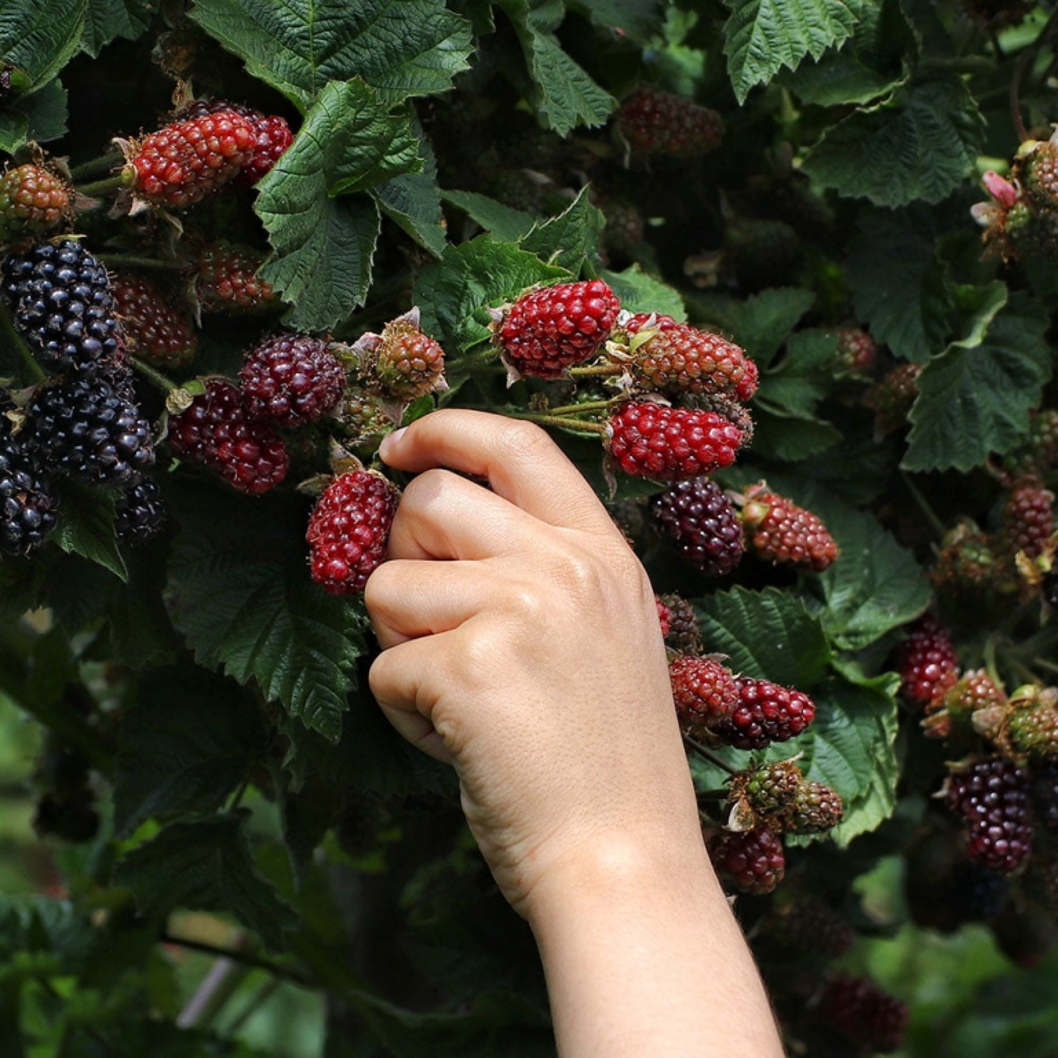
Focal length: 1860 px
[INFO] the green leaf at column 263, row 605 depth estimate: 45 cm
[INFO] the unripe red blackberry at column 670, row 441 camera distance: 40 cm
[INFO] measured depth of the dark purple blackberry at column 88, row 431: 38 cm
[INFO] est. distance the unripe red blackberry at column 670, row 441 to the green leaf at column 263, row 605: 11 cm
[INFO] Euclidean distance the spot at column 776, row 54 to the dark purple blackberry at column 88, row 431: 21 cm
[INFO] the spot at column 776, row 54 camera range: 48 cm
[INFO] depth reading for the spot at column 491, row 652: 39 cm
